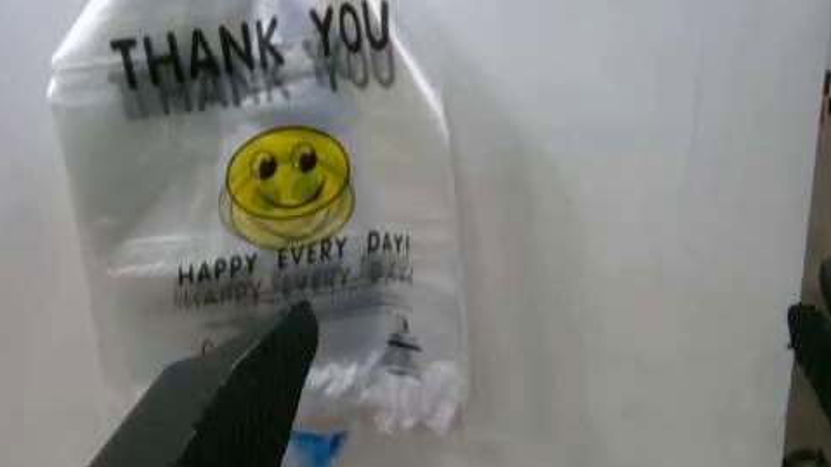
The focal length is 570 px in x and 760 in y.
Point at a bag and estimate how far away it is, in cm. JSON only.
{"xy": [247, 110], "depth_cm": 48.3}
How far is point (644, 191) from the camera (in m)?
0.541
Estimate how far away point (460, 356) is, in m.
0.492
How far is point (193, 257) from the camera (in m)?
0.495
